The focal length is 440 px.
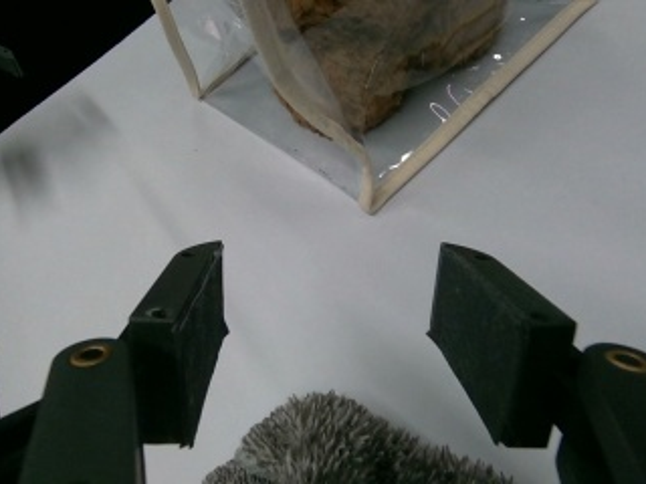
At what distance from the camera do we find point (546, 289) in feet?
0.619

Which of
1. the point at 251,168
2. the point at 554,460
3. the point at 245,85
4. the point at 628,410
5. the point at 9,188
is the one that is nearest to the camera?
the point at 628,410

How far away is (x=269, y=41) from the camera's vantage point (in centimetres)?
18.2

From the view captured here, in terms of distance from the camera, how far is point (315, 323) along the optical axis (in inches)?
8.58

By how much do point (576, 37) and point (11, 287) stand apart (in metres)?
0.435

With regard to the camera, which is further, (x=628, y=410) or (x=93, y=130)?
(x=93, y=130)

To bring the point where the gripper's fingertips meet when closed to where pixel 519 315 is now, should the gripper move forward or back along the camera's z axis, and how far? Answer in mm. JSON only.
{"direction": "back", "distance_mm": 40}

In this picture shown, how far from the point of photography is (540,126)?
0.792 ft

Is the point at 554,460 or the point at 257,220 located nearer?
the point at 554,460

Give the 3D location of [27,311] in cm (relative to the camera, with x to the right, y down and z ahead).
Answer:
(-22.0, 5.2, 30.7)

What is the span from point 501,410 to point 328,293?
152 mm

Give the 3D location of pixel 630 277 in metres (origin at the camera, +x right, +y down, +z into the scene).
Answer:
(0.120, 0.014, 0.181)

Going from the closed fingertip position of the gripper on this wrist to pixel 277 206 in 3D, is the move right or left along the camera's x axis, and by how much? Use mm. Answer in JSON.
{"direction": "left", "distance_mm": 29}

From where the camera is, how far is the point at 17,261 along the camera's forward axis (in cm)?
35.3

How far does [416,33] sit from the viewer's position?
25.1cm

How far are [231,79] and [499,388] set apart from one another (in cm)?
38.7

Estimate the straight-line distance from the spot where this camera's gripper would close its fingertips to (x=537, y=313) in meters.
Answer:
0.053

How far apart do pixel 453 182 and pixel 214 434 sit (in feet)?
0.574

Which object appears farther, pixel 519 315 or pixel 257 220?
pixel 257 220

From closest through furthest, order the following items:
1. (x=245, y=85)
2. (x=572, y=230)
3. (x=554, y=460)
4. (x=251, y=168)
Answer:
(x=554, y=460) → (x=572, y=230) → (x=251, y=168) → (x=245, y=85)

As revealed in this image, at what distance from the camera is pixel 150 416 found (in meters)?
0.070

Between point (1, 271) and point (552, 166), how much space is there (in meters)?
0.413

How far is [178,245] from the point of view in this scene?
29.0 centimetres

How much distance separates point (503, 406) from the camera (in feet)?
0.249

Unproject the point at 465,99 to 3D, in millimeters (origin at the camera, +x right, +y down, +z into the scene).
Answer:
(85, -86, 272)

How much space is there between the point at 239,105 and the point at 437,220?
0.218m

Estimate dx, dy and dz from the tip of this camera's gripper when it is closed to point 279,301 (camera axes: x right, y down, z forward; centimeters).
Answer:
(-2.3, 2.5, 12.1)
